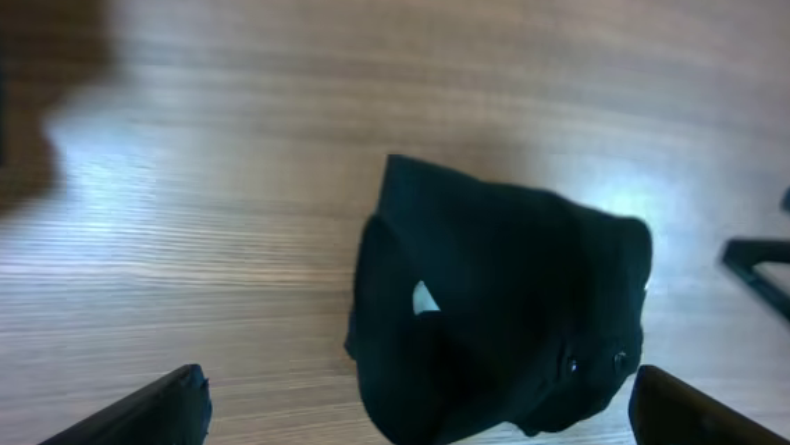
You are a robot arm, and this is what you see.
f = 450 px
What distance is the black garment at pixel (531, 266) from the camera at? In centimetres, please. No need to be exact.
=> 29 cm
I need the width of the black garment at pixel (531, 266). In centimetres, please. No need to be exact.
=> 20 cm
